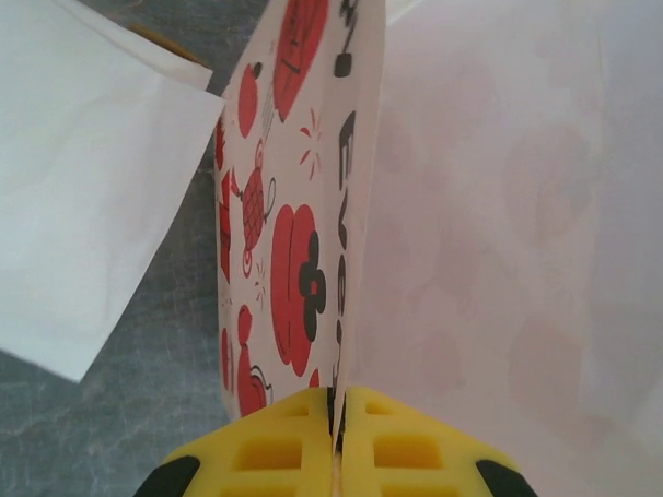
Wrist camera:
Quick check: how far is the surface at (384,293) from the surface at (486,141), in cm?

15.8 cm

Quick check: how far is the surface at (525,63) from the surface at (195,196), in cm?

31.0 cm

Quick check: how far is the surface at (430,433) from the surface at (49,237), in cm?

27.6 cm

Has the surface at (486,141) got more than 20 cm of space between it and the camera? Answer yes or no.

yes

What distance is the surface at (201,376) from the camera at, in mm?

353 mm

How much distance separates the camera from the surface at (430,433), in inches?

2.8 in

